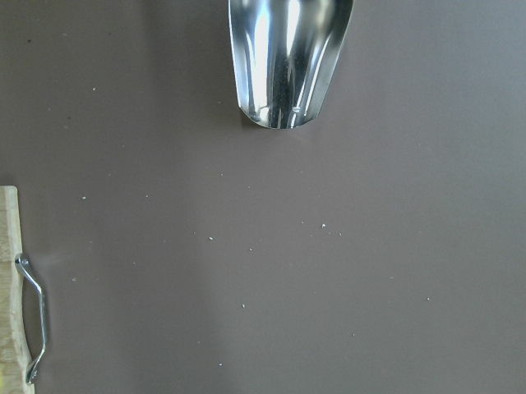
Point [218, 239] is 0 mm above the work surface.
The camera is 340 mm above the work surface.
